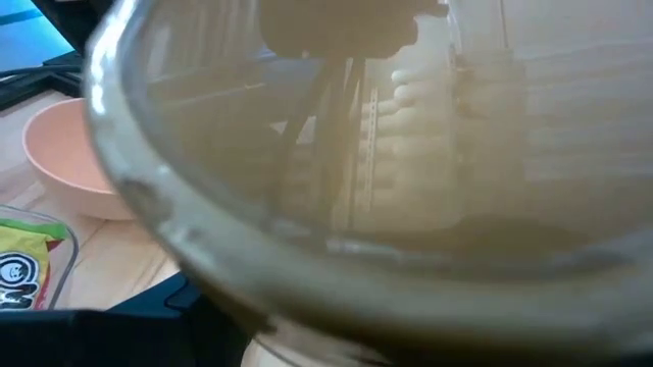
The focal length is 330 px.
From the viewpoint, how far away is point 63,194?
0.908ft

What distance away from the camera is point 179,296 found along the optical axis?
63 mm

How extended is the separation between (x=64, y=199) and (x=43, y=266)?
11.5 centimetres

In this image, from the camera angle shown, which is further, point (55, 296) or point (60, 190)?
point (60, 190)

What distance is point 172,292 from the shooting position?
65 mm

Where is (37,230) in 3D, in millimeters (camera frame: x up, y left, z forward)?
(-26, 170, 191)

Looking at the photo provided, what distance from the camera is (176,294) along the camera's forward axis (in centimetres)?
6.4

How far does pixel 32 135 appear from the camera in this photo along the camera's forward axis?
0.284m

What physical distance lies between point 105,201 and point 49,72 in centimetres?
28.6

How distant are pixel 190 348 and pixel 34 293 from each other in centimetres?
20.4

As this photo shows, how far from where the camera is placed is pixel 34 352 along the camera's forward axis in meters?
0.035

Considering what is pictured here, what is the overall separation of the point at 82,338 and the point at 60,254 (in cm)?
21.3

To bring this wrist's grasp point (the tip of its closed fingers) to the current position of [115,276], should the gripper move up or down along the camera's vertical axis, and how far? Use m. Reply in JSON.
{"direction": "down", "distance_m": 0.062}

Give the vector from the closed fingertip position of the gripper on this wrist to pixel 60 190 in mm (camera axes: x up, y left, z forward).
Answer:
(16, 233, 162)

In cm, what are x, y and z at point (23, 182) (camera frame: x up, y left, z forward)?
(0.4, 30.2, 32.5)

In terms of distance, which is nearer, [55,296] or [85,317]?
[85,317]

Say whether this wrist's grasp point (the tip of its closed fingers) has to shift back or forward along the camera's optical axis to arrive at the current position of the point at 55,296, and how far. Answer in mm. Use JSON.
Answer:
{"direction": "forward", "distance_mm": 89}

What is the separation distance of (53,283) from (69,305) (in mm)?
85

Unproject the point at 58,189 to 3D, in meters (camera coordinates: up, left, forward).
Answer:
(-0.002, 0.225, 0.273)

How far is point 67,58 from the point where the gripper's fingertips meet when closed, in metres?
0.554

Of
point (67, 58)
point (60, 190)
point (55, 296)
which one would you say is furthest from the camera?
point (67, 58)

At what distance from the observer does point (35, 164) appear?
260mm

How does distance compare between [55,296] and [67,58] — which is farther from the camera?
[67,58]

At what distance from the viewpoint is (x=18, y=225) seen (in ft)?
0.618

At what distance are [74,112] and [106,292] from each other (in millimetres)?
180

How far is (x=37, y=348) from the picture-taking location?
1.39 inches

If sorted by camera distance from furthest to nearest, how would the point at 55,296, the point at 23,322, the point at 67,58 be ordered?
the point at 67,58 → the point at 55,296 → the point at 23,322
